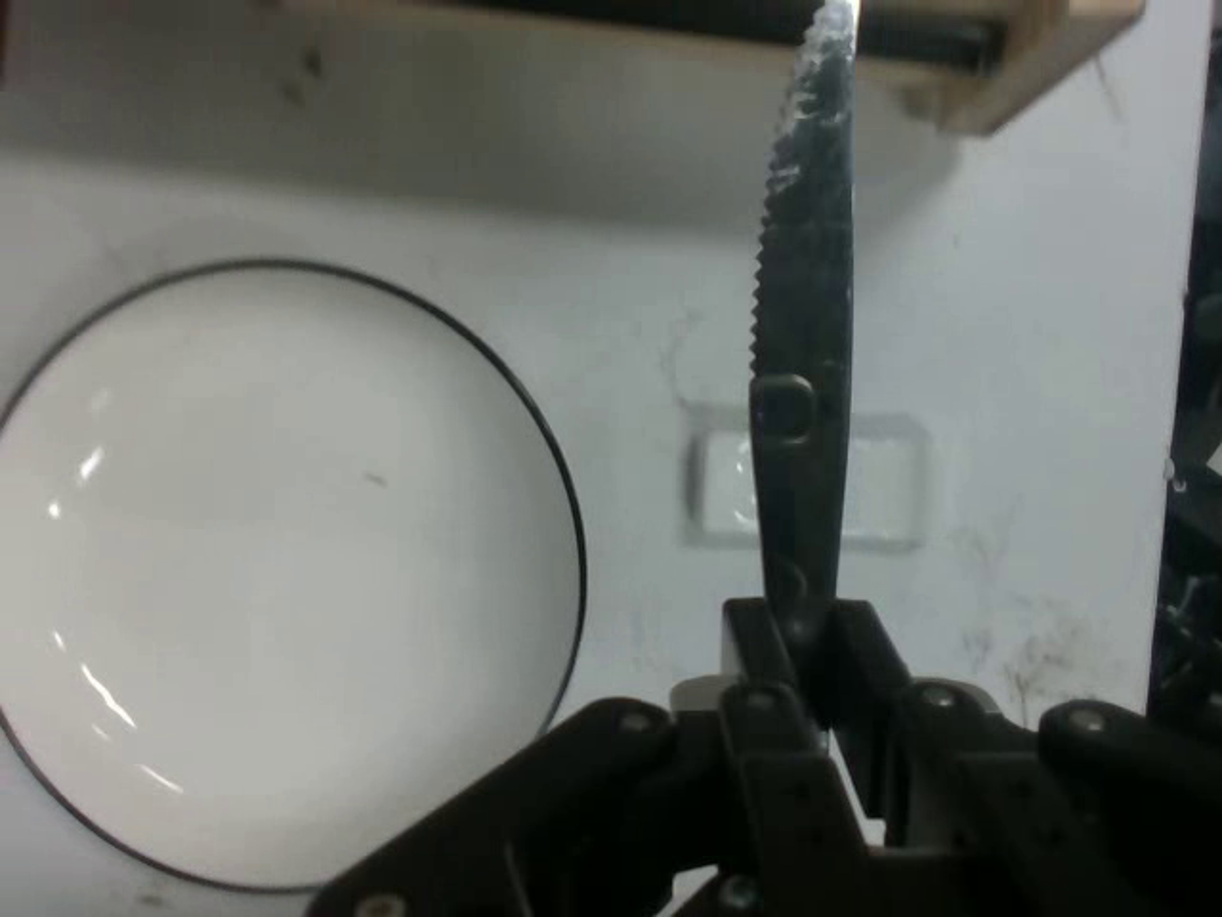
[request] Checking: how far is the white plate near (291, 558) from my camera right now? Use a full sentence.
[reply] Judging by eye, the white plate near (291, 558) is 13.9 inches from the camera.
